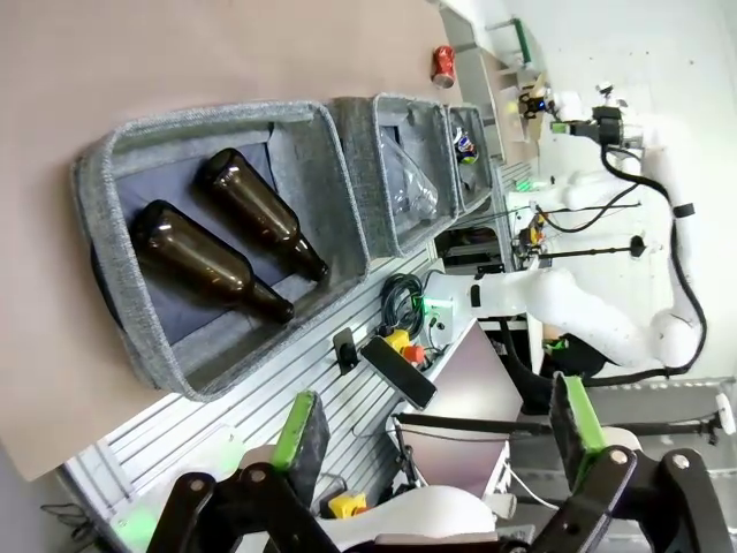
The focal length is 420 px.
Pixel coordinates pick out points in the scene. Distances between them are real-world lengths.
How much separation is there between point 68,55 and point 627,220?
3616 millimetres

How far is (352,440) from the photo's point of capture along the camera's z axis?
2.730 ft

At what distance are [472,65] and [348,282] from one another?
6.171 feet

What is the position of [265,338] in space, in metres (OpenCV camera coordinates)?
(-0.106, 0.057, 0.419)

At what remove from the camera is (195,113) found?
29.9cm

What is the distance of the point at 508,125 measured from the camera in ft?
7.072

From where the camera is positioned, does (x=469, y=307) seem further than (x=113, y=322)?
Yes

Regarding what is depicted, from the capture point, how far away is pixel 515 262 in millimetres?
2111

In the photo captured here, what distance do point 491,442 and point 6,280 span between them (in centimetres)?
123.8

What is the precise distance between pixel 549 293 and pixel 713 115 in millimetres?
3151

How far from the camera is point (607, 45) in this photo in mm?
2673

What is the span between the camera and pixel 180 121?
0.292 meters

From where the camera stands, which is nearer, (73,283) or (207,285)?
(73,283)

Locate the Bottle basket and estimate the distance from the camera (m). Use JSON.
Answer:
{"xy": [196, 119], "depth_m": 0.305}

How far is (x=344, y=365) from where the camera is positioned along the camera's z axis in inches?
32.37

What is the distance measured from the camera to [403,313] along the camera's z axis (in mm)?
999

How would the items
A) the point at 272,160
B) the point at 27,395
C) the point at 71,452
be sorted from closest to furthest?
the point at 27,395 → the point at 71,452 → the point at 272,160

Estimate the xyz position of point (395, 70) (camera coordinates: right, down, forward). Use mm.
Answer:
(55, -434, 782)
